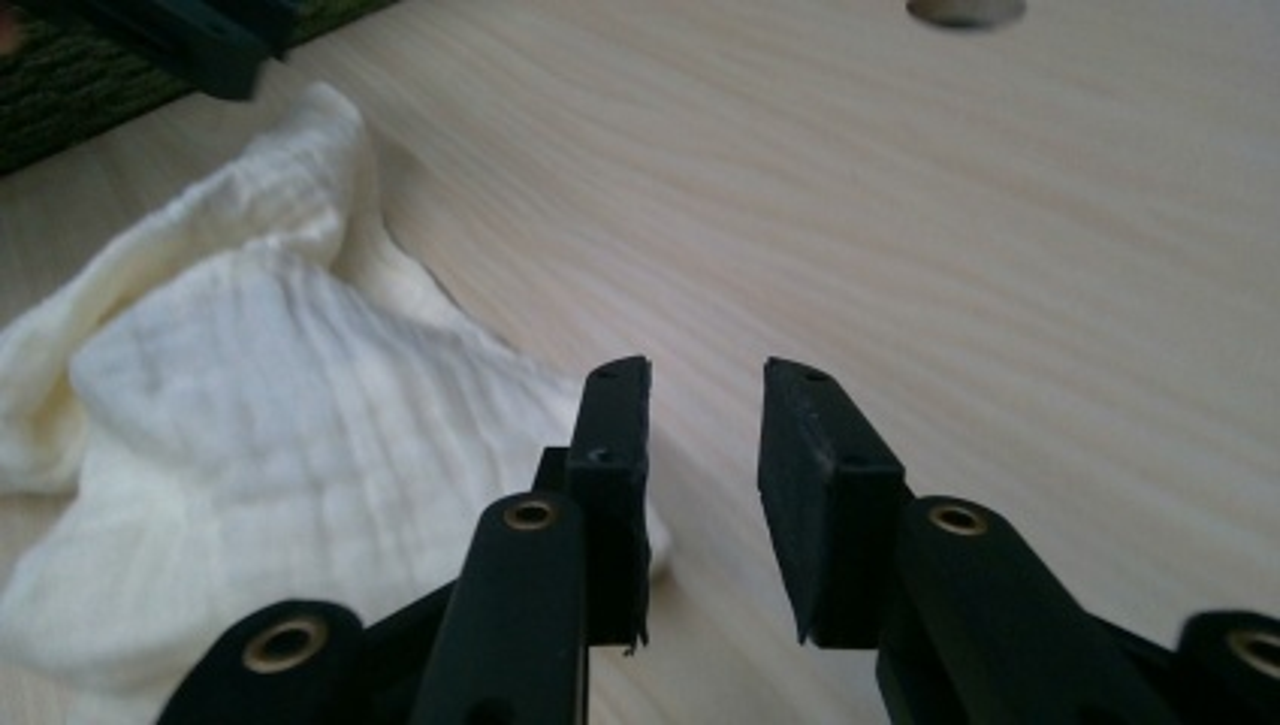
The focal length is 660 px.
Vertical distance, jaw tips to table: 5.3 cm
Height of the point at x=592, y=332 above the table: 0.0 cm
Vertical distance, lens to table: 14.8 cm
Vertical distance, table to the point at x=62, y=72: 2.9 cm
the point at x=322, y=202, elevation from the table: 2.3 cm
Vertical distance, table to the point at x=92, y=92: 1.8 cm
